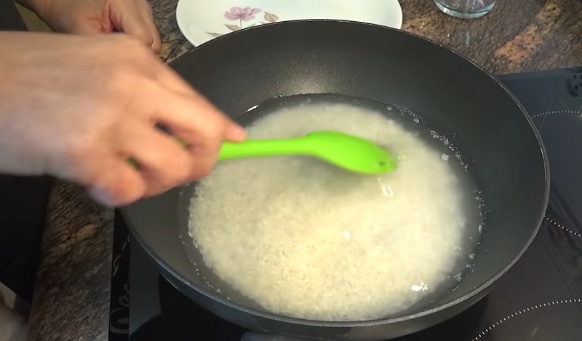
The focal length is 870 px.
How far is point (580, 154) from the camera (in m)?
0.720
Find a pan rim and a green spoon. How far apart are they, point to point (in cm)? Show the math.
Pan rim: pixel (386, 319), depth ≈ 53.0 cm
Green spoon: pixel (318, 149), depth ≈ 65.5 cm
Offset across the image ≈ 11.3 cm
Depth offset = 65.5 − 53.0 = 12.5 cm
Straight-line distance = √(offset across the image² + depth offset²) = √(11.3² + 12.5²) = 16.9 cm
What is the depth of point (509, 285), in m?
0.632
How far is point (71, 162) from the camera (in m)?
0.480
